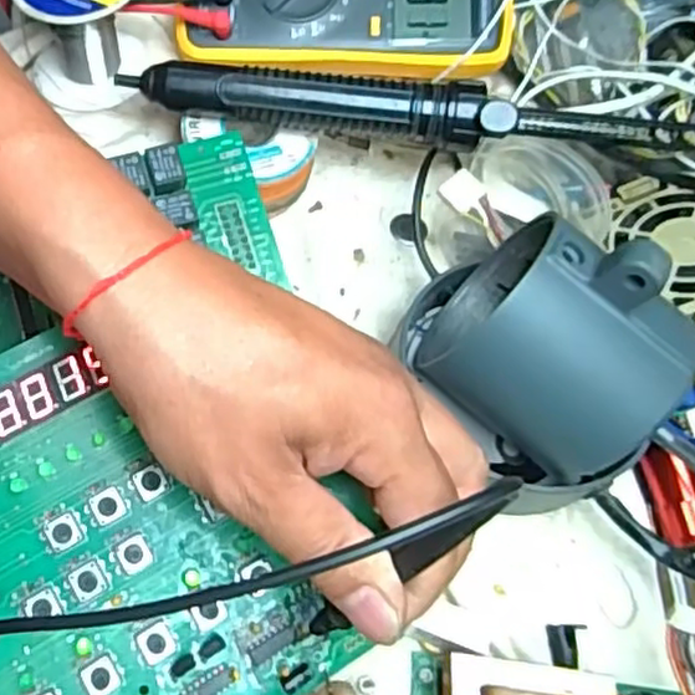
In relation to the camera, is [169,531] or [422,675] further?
[422,675]

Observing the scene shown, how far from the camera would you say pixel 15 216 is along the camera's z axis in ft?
0.723

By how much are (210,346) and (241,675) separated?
0.439ft

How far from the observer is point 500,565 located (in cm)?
36.4

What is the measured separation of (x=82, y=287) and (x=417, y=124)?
8.40 inches

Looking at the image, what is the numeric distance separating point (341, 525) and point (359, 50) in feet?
0.912

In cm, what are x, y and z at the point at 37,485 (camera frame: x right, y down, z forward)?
(-11.4, 5.0, 27.9)

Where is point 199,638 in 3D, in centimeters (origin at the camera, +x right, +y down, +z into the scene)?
(-5.5, 10.2, 28.6)

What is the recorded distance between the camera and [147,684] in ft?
0.912

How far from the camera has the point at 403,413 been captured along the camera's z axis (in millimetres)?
233

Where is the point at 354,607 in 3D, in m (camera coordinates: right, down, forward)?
(-0.001, 0.075, 0.242)

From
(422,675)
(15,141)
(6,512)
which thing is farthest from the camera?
(422,675)

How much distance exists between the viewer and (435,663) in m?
0.340

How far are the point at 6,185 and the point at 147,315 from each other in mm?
59

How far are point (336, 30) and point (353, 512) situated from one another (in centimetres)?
27.9

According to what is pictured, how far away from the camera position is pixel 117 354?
8.78 inches

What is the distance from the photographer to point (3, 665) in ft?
0.867

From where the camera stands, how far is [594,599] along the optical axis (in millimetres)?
361

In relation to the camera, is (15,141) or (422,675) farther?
(422,675)

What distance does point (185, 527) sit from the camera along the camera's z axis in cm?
29.2

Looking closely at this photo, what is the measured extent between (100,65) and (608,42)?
0.290 metres

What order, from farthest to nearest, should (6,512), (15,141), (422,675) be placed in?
(422,675) > (6,512) > (15,141)
